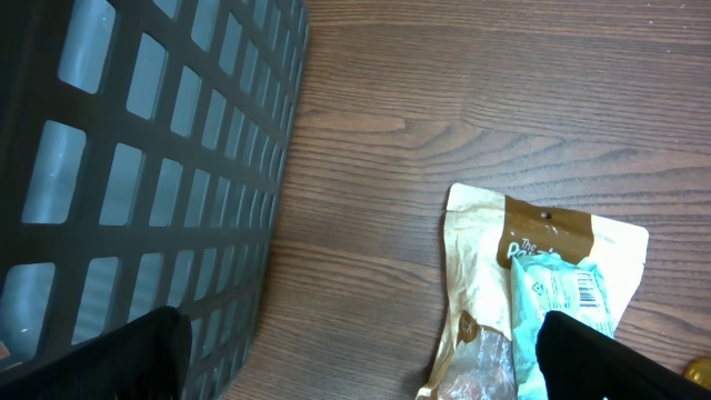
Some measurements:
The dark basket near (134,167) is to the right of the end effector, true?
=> No.
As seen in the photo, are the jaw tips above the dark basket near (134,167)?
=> No.
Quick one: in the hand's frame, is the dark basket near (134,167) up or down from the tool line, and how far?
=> Up: 1.2 inches.
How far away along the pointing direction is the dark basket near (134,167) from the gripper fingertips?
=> 1.5 inches.
